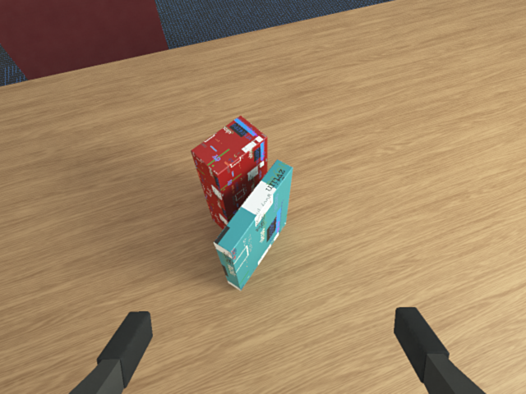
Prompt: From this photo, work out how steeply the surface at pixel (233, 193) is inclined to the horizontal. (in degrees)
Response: 90

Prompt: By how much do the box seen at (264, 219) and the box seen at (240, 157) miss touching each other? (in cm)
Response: 2.1

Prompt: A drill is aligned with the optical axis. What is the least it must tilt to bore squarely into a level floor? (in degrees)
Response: 29

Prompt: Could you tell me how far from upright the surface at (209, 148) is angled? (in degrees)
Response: 90

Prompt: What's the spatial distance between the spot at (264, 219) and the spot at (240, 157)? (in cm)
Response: 8.4

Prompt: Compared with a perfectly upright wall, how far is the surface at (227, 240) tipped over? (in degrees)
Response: 90

